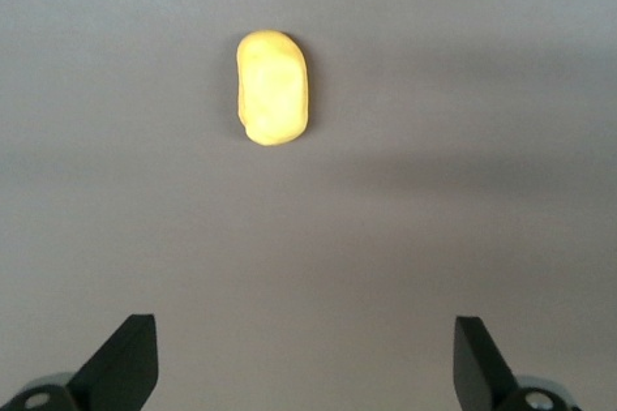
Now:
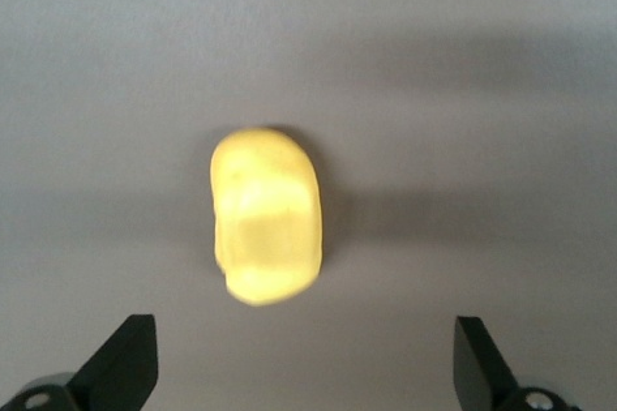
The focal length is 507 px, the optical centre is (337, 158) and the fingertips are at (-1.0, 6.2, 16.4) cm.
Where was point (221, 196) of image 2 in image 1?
[244, 68]
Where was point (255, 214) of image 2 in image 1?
[267, 82]
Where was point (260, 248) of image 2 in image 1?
[269, 104]
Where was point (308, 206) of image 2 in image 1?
[300, 80]
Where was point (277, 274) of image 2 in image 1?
[279, 123]
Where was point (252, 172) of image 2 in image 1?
[265, 54]
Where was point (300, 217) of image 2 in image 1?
[297, 85]
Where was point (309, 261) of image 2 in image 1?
[302, 117]
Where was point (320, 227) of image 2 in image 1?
[307, 94]
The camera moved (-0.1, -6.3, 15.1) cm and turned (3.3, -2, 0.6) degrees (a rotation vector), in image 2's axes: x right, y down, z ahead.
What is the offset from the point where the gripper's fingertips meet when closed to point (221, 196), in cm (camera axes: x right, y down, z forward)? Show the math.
In image 1: (244, 68)
Lens distortion: small
Corrected for the turn = (244, 68) rotated by (-3.3, 2, -0.6) degrees = (262, 99)
Shift in y = 99 − 196 = -97 px
Pixels from centre = 99 − 158 = -59 px
Depth = (focal length × move down − pixels from centre × move ahead) ÷ shift = (507 × (-6.3) − (-59) × 15.1) ÷ (-97) = (-3194.1 − (-890.9)) ÷ (-97) = -2303.2 ÷ (-97) = 23.7 cm
Right of the camera = (x − centre x) × depth ÷ focal length = (221 − 337) × 23.7 ÷ 507 = -5.4 cm
Down from the camera = (y − centre y) × depth ÷ focal length = (196 − 158) × 23.7 ÷ 507 = 1.8 cm
Offset = (right, down, depth) − fingertips = (-5.4, 1.8, 23.7) − (-1.0, 6.2, 16.4) = (-4.4, -4.4, 7.3) cm
Between the fingers? no
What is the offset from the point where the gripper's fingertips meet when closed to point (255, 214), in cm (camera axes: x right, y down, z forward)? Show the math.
In image 1: (267, 82)
Lens distortion: small
Corrected for the turn = (267, 82) rotated by (-3.3, 2, -0.6) degrees = (285, 113)
Shift in y = 113 − 214 = -101 px
Pixels from centre = 113 − 158 = -45 px
Depth = (focal length × move down − pixels from centre × move ahead) ÷ shift = (507 × (-6.3) − (-45) × 15.1) ÷ (-101) = (-3194.1 − (-679.5)) ÷ (-101) = -2514.6 ÷ (-101) = 24.9 cm
Right of the camera = (x − centre x) × depth ÷ focal length = (255 − 337) × 24.9 ÷ 507 = -4.0 cm
Down from the camera = (y − centre y) × depth ÷ focal length = (214 − 158) × 24.9 ÷ 507 = 2.8 cm
Offset = (right, down, depth) − fingertips = (-4.0, 2.8, 24.9) − (-1.0, 6.2, 16.4) = (-3.0, -3.4, 8.5) cm
Between the fingers? no
